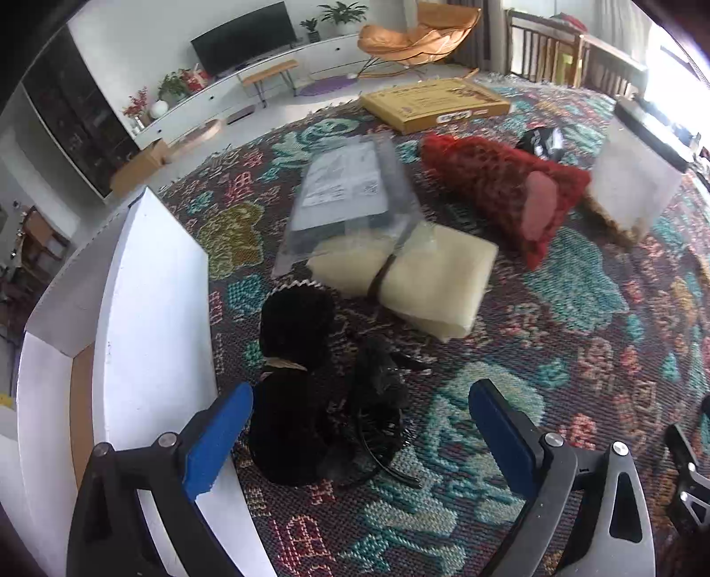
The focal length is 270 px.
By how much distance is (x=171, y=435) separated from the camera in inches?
2.55

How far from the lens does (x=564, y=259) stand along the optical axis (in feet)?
0.55

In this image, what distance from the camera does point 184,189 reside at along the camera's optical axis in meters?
0.32

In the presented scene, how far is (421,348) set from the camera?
16.4 cm

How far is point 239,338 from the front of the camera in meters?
0.19

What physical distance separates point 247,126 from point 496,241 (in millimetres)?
2147

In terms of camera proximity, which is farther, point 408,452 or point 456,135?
point 456,135

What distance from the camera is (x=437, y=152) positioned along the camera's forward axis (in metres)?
0.18

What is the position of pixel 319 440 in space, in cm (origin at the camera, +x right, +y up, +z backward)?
(-1.8, -6.2, -11.3)

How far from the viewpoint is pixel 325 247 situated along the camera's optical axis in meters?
0.17

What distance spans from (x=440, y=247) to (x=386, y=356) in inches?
2.95

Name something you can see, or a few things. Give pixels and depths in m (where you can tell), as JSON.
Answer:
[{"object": "flat yellow box", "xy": [435, 107], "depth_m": 0.263}, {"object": "white box", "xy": [151, 311], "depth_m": 0.141}, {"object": "clear plastic bag", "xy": [346, 191]}, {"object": "red mesh pouch", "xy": [497, 191]}, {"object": "folded cream cloth", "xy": [426, 275], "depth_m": 0.152}]

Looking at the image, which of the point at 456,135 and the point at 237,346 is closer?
the point at 237,346

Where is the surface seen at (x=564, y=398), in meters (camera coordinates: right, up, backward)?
(0.129, -0.059, -0.129)

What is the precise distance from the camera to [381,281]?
159 millimetres

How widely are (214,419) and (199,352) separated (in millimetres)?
115

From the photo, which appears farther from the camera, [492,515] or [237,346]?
[237,346]

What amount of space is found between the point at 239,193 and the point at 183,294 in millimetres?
152
